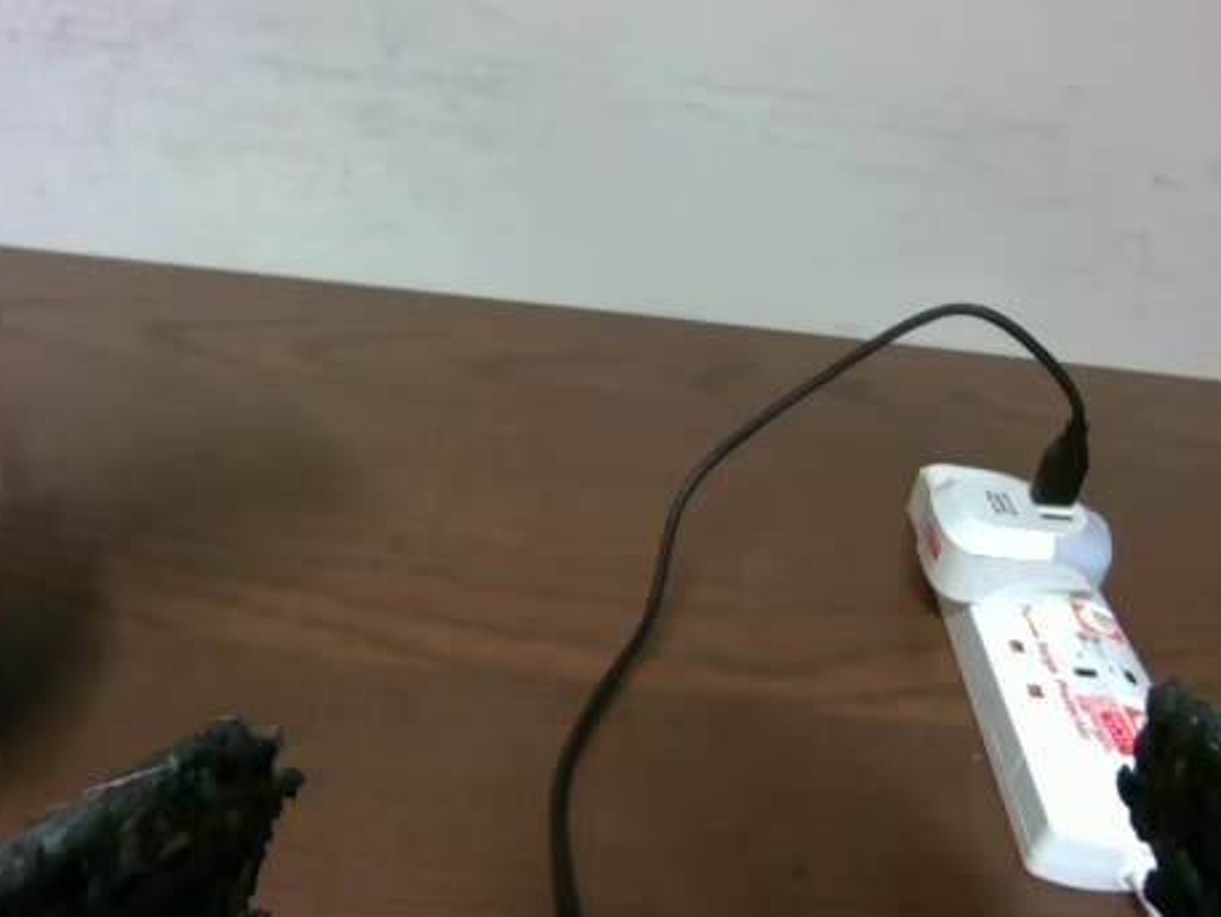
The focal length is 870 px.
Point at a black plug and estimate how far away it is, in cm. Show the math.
Pixel: (1062, 470)
Opposite edges: (1050, 506), (1078, 420)
Size in the image = sqrt((1078 - 1050)^2 + (506 - 420)^2) = 90 px
True size ≈ 3.9 cm
Depth = focal length * true size / size in the image = 870 * 3.9 / 90 = 37.7 cm
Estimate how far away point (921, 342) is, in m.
0.61
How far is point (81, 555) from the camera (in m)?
0.35
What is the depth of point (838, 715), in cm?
31.5
